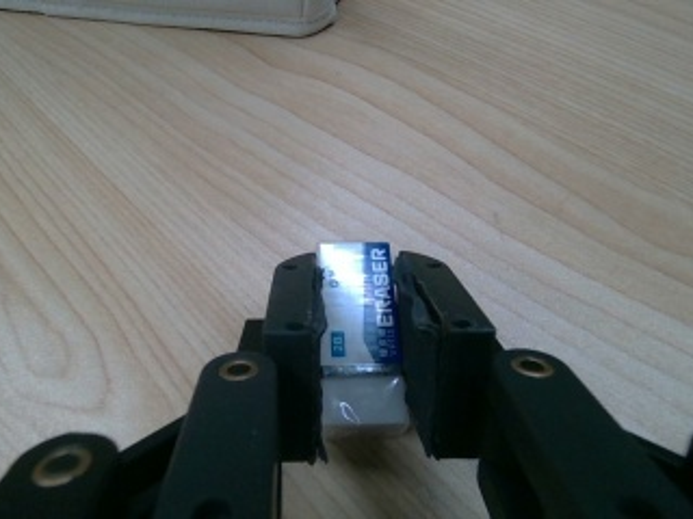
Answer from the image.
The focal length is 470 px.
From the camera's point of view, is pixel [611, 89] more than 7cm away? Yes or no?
yes
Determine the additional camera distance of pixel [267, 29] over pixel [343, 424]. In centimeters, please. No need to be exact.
10cm
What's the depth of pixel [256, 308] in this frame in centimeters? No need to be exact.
12cm
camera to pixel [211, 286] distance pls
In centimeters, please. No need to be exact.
12cm
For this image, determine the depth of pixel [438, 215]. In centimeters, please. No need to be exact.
13cm
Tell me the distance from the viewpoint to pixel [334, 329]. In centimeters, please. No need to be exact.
9cm
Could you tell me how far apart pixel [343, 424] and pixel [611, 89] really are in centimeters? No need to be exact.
15cm
